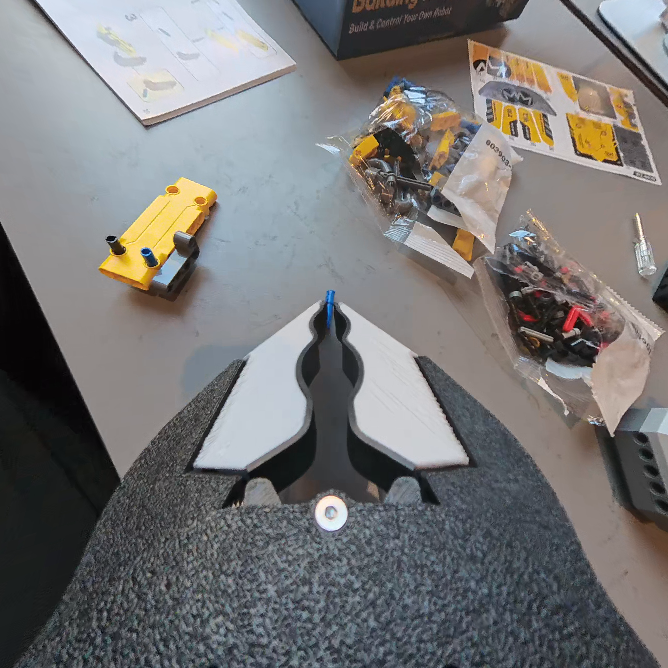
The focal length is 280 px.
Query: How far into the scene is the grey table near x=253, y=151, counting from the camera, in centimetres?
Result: ~18.8 centimeters
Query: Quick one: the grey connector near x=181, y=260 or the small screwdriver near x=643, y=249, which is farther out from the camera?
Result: the small screwdriver
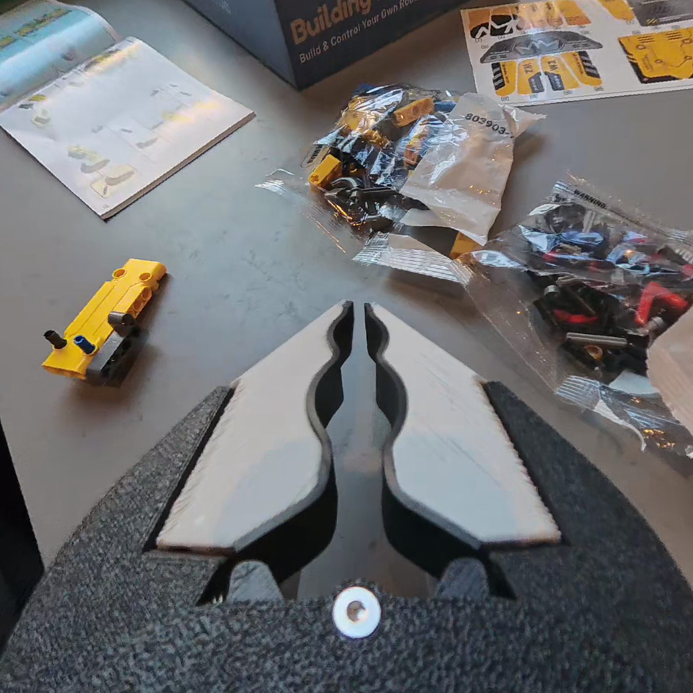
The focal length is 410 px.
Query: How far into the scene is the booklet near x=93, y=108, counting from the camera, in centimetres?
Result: ~31.7 centimeters
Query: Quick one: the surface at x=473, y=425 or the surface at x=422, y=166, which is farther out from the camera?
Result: the surface at x=422, y=166
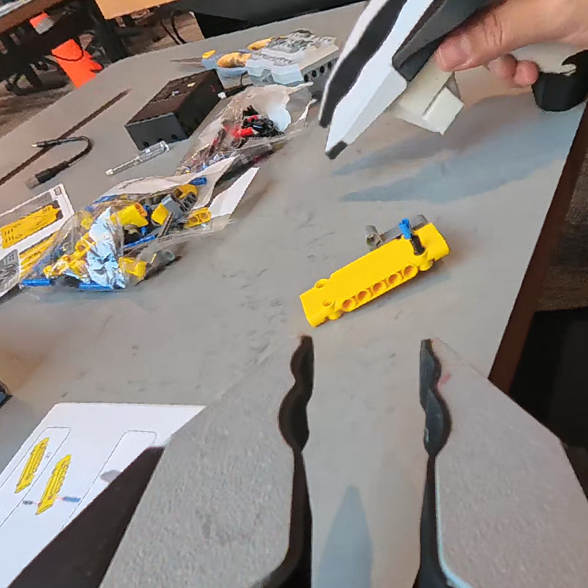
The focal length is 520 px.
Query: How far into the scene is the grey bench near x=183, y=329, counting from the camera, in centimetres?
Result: ~29.4 centimeters
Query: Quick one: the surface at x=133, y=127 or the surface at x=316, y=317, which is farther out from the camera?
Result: the surface at x=133, y=127
